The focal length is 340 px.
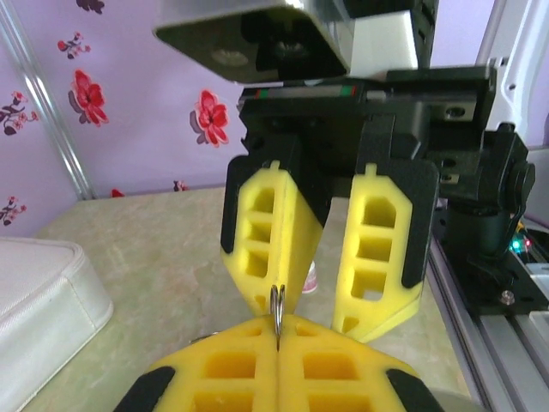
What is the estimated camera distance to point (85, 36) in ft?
2.189

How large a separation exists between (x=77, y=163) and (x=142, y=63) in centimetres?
30.4

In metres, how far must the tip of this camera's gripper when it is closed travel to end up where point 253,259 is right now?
0.038

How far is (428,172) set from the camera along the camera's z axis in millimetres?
103

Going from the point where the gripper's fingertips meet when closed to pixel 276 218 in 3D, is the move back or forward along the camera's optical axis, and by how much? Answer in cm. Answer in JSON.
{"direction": "forward", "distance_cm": 2.8}

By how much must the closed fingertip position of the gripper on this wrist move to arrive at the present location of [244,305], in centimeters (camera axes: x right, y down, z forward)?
(-3.5, 8.6, 29.5)

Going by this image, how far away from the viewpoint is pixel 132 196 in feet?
2.490

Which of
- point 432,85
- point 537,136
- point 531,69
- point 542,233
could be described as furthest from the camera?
point 537,136

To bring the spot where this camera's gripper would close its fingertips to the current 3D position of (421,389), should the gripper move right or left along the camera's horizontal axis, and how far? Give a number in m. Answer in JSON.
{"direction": "right", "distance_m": 0.024}

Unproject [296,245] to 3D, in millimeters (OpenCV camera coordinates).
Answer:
(9, 16, 135)

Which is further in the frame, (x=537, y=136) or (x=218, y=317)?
(x=537, y=136)

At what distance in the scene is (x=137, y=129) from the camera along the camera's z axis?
0.745 metres

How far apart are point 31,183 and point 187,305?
0.528m

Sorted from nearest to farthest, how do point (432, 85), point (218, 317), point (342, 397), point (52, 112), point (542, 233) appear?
point (342, 397) → point (432, 85) → point (218, 317) → point (542, 233) → point (52, 112)

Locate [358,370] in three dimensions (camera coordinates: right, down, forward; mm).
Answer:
(16, 32, 65)

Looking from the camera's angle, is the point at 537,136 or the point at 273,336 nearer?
the point at 273,336

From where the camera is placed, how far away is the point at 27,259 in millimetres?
383

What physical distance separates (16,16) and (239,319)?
751 millimetres

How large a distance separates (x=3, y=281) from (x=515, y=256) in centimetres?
56.0

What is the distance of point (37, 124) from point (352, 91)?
82.4 centimetres

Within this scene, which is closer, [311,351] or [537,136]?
[311,351]

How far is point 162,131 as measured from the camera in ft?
2.428

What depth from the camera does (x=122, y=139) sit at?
762 mm

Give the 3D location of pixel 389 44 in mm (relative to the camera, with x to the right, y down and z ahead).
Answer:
(46, -64, 132)

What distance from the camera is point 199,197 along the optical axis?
2.259ft

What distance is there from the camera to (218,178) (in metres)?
0.776

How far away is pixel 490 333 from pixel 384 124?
0.290 meters
